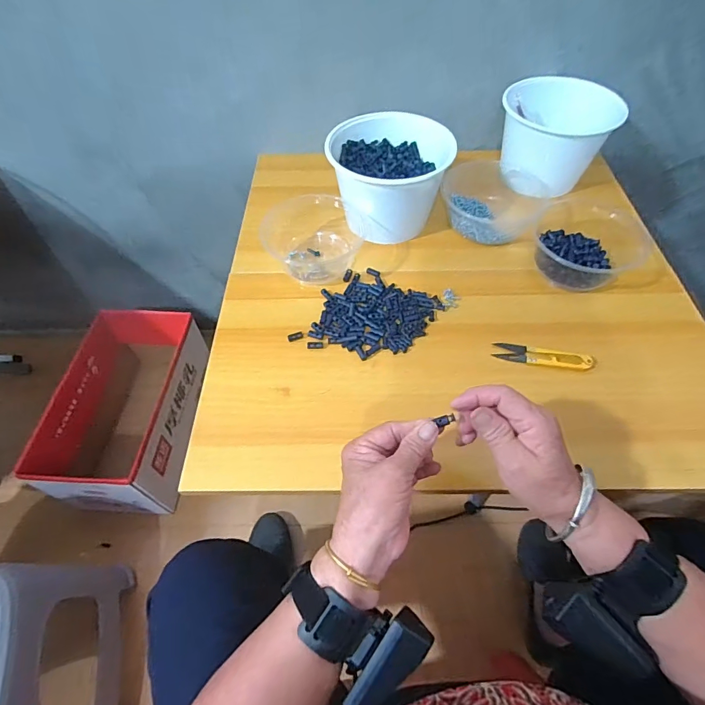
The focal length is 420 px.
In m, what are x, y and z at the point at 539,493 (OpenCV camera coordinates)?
(0.130, 0.098, 0.289)

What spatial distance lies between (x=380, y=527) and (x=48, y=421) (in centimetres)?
74.3

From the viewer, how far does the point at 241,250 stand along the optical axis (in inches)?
22.95

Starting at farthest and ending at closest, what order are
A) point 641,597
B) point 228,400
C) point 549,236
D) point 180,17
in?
point 180,17 > point 549,236 > point 228,400 > point 641,597

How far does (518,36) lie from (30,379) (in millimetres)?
1235

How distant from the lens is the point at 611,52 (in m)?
0.57

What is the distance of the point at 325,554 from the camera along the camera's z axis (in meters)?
0.29

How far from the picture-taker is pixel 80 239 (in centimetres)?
85.7

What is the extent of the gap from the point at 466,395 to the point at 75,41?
0.75 metres

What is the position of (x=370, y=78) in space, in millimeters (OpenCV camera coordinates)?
(27, -409, 620)

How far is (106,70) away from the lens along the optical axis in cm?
64.1

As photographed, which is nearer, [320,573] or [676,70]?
[320,573]

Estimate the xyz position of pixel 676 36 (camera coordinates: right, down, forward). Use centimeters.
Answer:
(43.5, -42.5, 55.9)

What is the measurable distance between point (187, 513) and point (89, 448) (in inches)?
9.25

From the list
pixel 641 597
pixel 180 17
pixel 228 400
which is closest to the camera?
pixel 641 597

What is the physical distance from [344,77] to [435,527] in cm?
81.0

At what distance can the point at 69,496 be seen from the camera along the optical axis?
2.573 ft

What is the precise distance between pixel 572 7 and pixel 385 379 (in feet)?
1.77

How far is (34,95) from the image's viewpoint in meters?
0.65

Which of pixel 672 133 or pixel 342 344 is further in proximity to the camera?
pixel 672 133

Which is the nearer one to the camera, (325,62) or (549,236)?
(549,236)

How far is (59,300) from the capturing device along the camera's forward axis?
44.66 inches

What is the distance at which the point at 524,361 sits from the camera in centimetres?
46.2
